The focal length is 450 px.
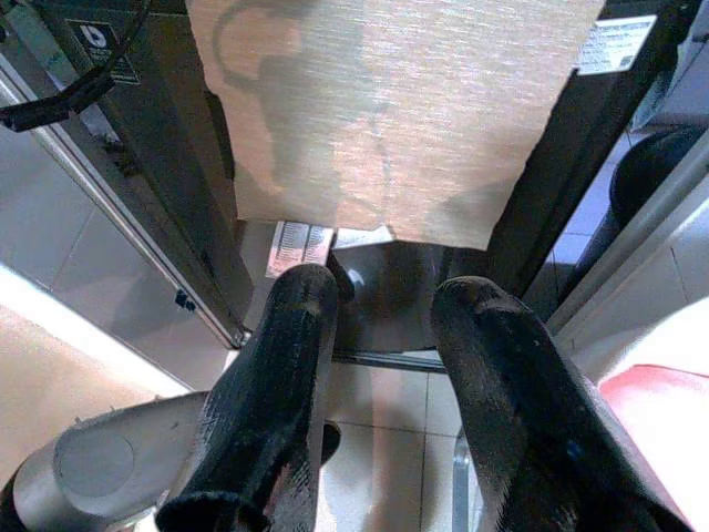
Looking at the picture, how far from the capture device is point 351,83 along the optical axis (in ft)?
1.29

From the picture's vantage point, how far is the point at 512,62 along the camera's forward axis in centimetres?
36.6

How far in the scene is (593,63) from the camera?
0.37 m

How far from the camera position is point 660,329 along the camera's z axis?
254 mm

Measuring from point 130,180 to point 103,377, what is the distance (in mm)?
280

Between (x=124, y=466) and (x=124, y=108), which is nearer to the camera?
(x=124, y=466)

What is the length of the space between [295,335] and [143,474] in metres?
0.32

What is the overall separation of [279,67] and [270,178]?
0.14 meters

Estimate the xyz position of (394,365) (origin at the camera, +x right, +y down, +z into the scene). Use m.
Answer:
(0.089, 0.212, 0.899)

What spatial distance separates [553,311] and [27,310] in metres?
0.75

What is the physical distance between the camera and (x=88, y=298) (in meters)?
0.56

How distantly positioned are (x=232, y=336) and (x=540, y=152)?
719 millimetres

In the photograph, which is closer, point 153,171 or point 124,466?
point 124,466

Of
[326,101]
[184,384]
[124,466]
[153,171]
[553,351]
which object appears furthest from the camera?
[184,384]

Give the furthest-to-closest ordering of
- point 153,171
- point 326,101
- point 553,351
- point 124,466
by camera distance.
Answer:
1. point 153,171
2. point 326,101
3. point 124,466
4. point 553,351

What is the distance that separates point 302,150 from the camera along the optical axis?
461mm

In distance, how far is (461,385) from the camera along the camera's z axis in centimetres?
8.9

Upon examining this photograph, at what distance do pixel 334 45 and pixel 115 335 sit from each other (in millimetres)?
477

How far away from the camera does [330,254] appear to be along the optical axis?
566 millimetres

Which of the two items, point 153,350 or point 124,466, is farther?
point 153,350

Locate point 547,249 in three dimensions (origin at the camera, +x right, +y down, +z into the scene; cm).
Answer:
(25.5, -1.2, 57.8)

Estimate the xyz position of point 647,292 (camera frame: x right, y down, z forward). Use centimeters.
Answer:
(32.0, 3.6, 48.0)

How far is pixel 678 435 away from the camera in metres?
0.31
